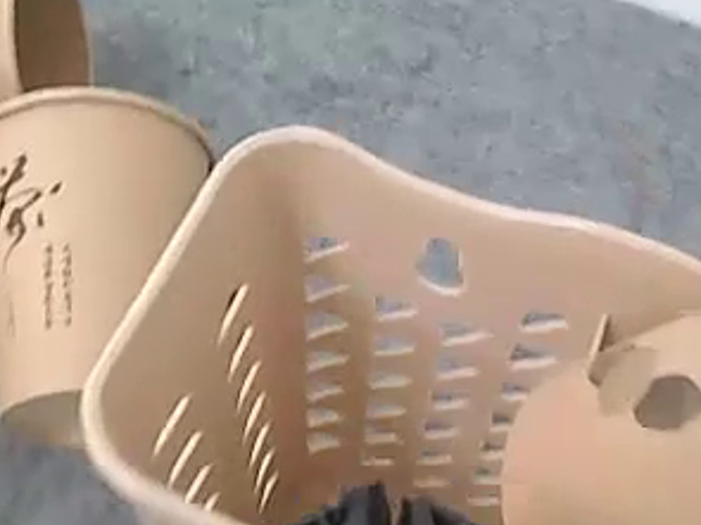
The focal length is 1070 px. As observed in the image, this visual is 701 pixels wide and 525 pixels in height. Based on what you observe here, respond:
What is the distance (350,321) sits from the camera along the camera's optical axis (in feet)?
0.781

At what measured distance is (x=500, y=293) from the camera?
0.213 metres

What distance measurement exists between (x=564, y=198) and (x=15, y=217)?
197mm

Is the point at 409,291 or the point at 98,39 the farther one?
the point at 98,39

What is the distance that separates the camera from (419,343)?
0.236 metres

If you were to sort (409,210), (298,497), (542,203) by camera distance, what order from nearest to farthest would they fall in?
1. (409,210)
2. (298,497)
3. (542,203)

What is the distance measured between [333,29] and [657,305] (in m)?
0.282

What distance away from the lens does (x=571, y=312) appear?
209mm

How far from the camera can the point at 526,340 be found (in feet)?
0.723

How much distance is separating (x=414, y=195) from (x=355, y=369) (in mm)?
64

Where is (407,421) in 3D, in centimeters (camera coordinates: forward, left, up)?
(26.1, -1.4, -3.9)

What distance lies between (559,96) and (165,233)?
18.3 cm

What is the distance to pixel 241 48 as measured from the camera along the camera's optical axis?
1.460 ft

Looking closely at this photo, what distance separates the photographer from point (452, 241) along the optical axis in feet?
0.675

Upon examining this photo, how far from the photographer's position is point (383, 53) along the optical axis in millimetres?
445

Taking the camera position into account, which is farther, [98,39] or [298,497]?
[98,39]

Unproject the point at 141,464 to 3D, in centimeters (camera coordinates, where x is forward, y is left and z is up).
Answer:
(19.4, 3.7, -3.6)

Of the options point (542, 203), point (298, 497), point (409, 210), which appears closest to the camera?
point (409, 210)

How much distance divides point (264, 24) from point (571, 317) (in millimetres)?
276

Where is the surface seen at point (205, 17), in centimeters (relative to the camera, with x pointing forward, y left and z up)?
(45.5, 5.8, 9.8)

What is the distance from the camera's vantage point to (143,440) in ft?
0.638

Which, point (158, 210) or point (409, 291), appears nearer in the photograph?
point (409, 291)

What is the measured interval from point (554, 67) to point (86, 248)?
0.717 ft
